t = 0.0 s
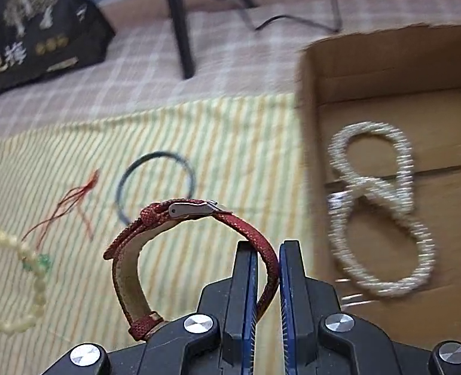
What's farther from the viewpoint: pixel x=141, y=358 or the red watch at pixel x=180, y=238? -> The red watch at pixel x=180, y=238
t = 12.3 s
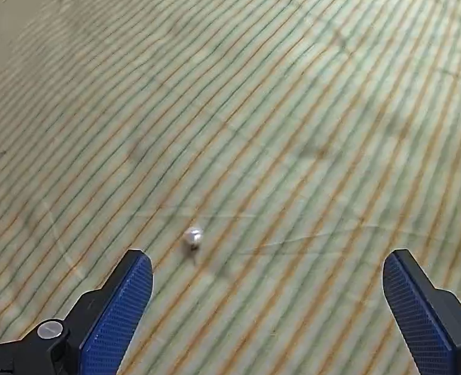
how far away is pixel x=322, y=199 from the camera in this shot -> 18.6 centimeters
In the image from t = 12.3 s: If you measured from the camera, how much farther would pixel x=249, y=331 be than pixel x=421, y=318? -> 8.3 centimeters
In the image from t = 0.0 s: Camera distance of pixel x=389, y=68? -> 25.6 centimeters
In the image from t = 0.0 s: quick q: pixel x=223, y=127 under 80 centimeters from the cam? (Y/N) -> Y
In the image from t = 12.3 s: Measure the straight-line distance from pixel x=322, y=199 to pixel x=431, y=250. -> 6.4 centimeters
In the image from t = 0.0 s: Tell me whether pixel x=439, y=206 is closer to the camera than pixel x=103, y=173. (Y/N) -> Y
